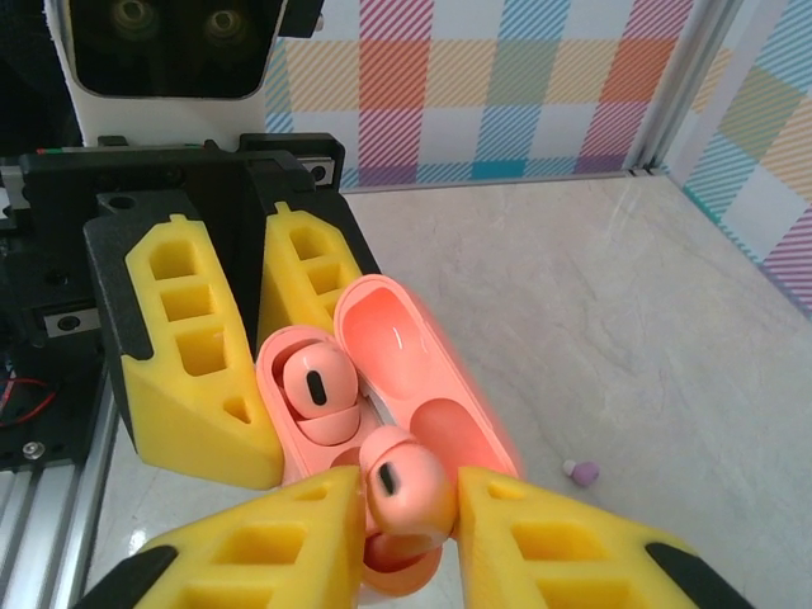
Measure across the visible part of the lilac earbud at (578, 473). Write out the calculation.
Real size ~ 2.6 cm
Opposite edges: (564, 472), (598, 476)
Apparent size = sqrt((598 - 564)**2 + (476 - 472)**2) = 34 px
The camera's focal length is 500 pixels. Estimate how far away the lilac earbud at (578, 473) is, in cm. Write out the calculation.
Distance = focal length * real size / apparent size = 500 * 2.6 / 34 = 38.2 cm
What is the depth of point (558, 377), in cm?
46.9
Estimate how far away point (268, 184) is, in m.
0.138
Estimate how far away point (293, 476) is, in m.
0.100
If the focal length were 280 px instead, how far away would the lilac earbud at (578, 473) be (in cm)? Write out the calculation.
Distance = focal length * real size / apparent size = 280 * 2.6 / 34 = 21.4 cm
